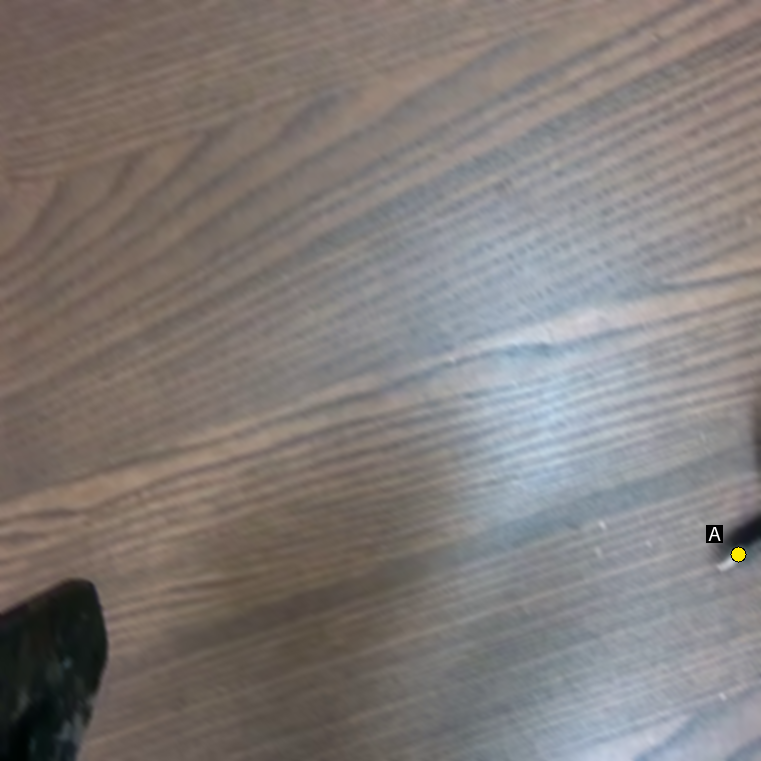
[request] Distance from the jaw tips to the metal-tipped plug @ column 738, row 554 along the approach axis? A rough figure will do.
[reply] 0.14 m
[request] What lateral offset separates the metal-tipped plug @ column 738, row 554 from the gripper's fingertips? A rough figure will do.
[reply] Right: 0.11 m
